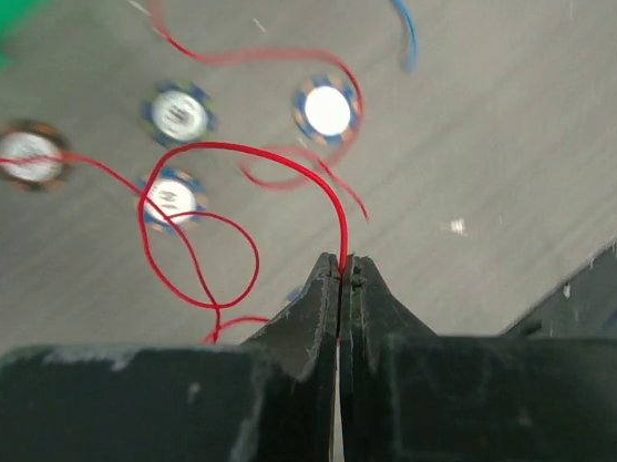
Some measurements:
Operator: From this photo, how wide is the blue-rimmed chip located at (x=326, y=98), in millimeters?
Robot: about 41 millimeters
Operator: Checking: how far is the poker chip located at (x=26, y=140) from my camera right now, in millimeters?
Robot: about 266 millimeters
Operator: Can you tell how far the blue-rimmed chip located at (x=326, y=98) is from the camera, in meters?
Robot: about 0.300 meters
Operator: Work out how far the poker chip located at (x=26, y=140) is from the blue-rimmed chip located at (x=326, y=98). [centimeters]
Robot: about 17.2 centimeters
